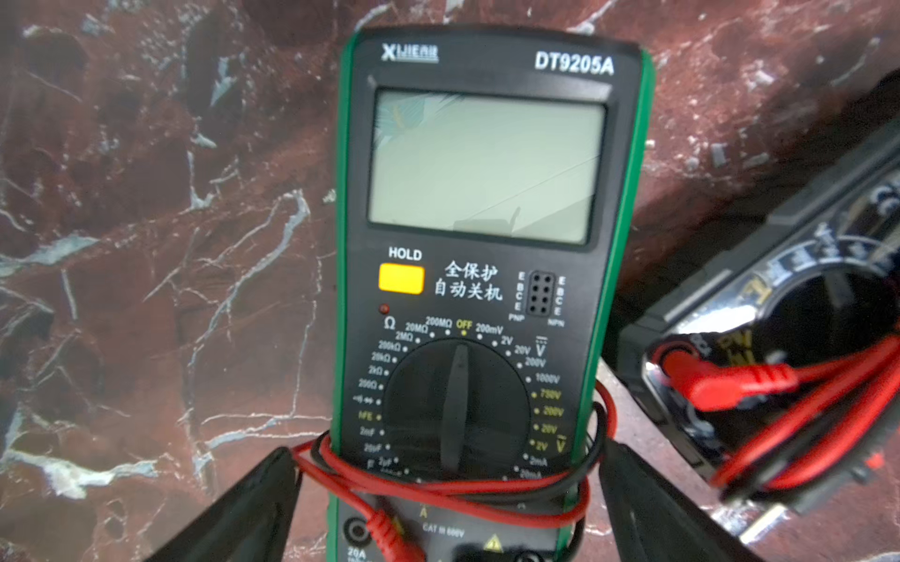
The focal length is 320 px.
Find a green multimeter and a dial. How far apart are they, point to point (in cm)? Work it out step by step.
Green multimeter: pixel (492, 125), depth ≈ 8.6 cm
Dial: pixel (457, 410), depth ≈ 9.0 cm
Gap across the image ≈ 7.5 cm
Depth gap = 9.0 − 8.6 = 0.4 cm
Straight-line distance = √(gap across the image² + depth gap²) = √(7.5² + 0.4²) = 7.5 cm
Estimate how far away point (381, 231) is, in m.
0.090
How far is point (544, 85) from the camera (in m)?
0.081
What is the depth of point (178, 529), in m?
0.160
